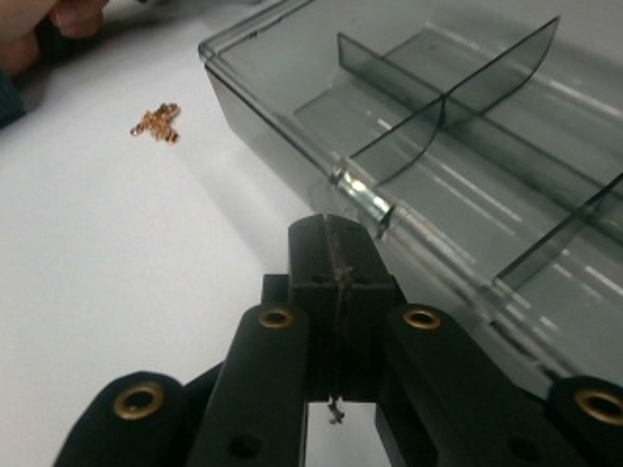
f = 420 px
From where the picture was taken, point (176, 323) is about 148 mm away.
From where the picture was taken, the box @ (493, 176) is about 160 mm away.
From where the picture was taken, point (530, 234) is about 145 mm away.
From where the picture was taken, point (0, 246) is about 181 mm away.
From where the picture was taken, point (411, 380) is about 62 mm away.
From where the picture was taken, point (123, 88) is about 234 mm away.
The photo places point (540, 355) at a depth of 125 mm.
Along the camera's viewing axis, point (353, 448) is 119 mm out.
